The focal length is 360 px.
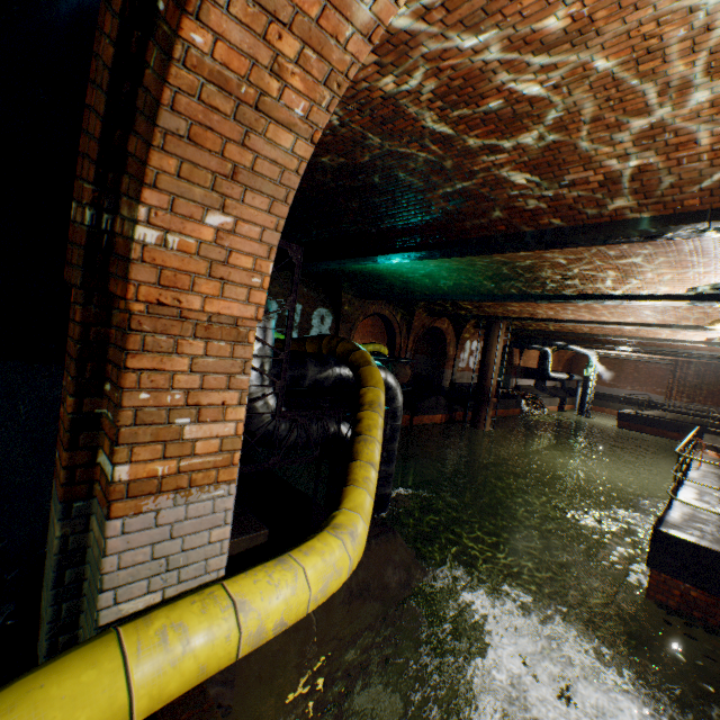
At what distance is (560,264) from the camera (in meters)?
8.04

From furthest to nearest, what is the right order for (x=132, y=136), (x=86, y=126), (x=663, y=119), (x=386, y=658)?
(x=663, y=119)
(x=386, y=658)
(x=86, y=126)
(x=132, y=136)

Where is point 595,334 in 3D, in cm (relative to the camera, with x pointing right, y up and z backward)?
(1155, 124, -1764)

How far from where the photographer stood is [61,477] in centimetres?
189

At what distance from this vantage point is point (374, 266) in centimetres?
1084

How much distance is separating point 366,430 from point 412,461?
14097 mm

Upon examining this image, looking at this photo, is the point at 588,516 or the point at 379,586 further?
the point at 588,516

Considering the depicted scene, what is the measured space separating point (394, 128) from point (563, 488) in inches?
1041

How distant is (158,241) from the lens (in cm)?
170

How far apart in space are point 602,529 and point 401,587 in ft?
65.0

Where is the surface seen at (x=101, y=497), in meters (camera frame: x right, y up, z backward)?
(-1.35, -0.72, -1.88)

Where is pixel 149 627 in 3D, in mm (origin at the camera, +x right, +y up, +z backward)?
(-1019, -1290, -1738)

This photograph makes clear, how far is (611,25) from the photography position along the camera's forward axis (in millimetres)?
2406

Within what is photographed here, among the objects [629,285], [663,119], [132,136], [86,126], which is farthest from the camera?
[629,285]

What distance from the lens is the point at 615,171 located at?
3.89m

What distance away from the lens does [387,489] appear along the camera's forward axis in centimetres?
781

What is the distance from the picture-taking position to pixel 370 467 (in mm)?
4059

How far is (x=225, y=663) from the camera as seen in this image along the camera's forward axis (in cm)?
187

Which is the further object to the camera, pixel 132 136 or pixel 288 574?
pixel 288 574

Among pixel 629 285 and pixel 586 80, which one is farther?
pixel 629 285

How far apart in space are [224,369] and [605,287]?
9.45 m

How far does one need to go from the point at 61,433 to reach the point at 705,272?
9847 millimetres

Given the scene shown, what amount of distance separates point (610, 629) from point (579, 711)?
3721 millimetres
